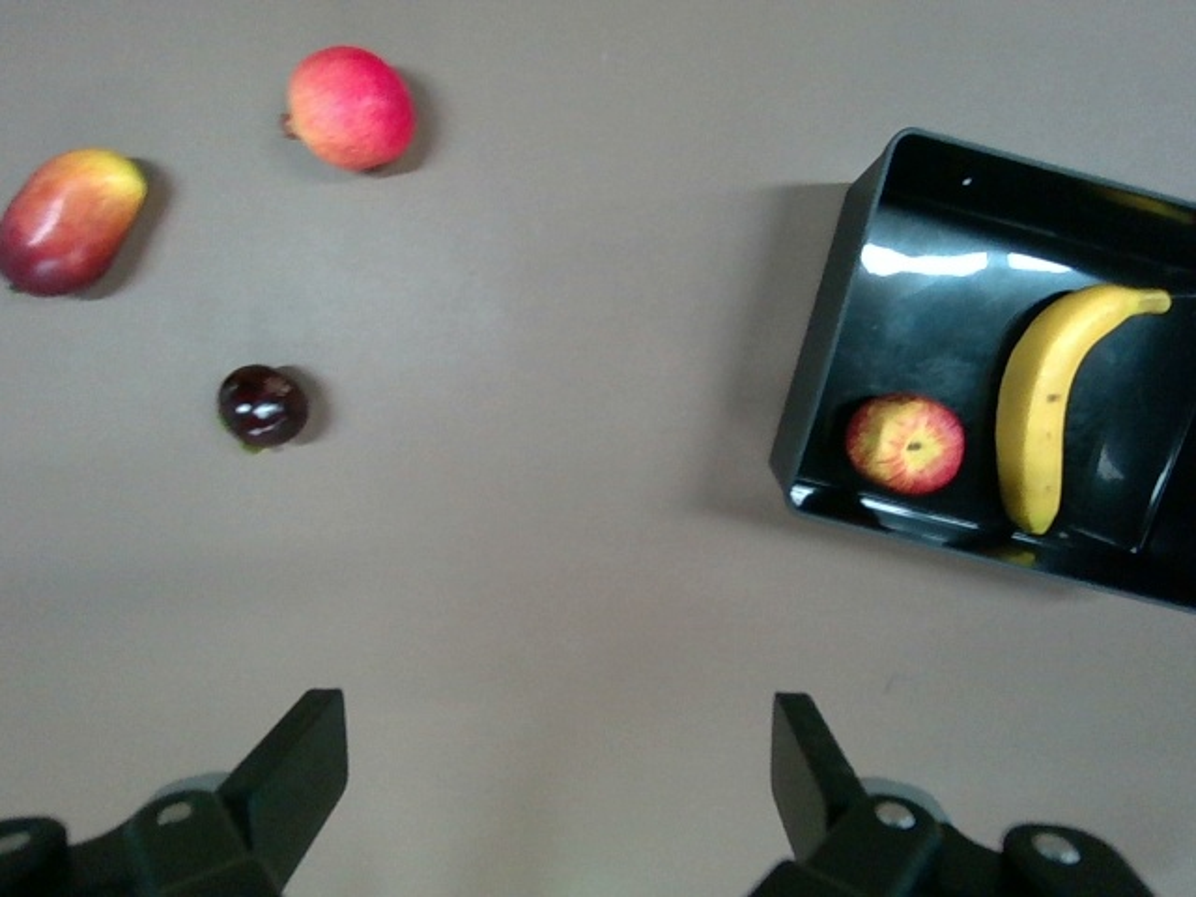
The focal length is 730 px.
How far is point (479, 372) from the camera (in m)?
0.550
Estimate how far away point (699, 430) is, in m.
0.555
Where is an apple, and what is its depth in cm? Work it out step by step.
Pixel: (903, 434)
Opposite edges: (848, 423), (961, 461)
Apparent size = √((961 - 848)² + (461 - 423)²) = 119 px
True size ≈ 7.8 cm
Distance = focal length × true size / apparent size = 730 × 7.8 / 119 = 47.8 cm
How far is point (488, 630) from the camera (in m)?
0.587
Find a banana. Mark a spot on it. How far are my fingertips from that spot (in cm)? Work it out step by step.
Where the fingertips would meet: at (558, 730), depth ≈ 16.4 cm
Banana: at (1056, 341), depth ≈ 50.0 cm
Forward = object depth - fingertip depth = 50.0 - 16.4 = 33.6 cm
Right of the fingertips ≈ 32.5 cm
Down from the fingertips ≈ -14.3 cm
Straight-line distance = √(forward² + right² + down²) = √(33.6² + 32.5² + (-14.3)²) = 48.9 cm
